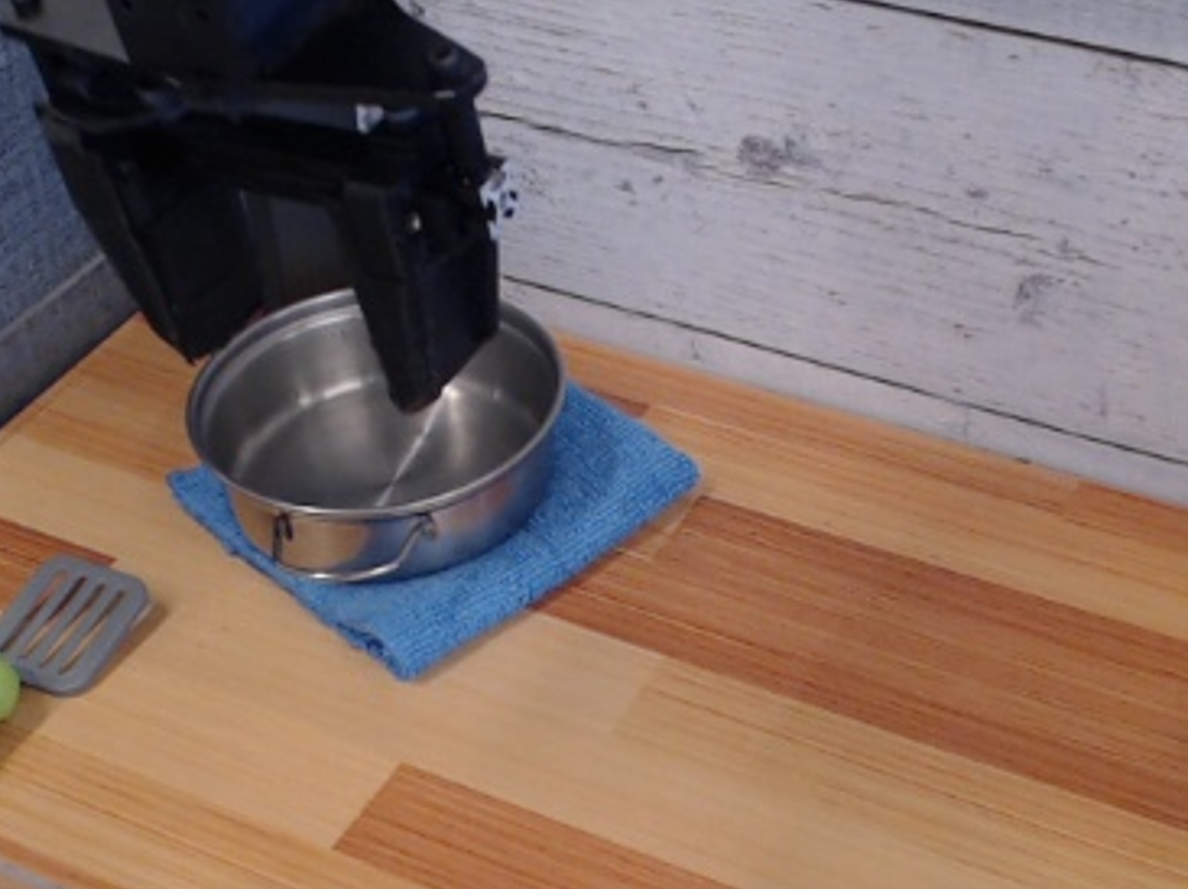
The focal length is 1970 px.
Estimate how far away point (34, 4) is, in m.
0.35
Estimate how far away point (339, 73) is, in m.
0.32
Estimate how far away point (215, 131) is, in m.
0.35
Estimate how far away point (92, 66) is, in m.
0.36
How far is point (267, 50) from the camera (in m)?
0.32
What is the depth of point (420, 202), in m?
0.33
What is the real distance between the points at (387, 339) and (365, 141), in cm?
3.4
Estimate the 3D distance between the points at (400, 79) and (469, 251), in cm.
4.5
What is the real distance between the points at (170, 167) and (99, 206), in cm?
1.6
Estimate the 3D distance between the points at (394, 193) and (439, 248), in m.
0.02
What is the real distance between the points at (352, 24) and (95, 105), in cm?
5.6
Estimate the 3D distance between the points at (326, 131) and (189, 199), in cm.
4.6
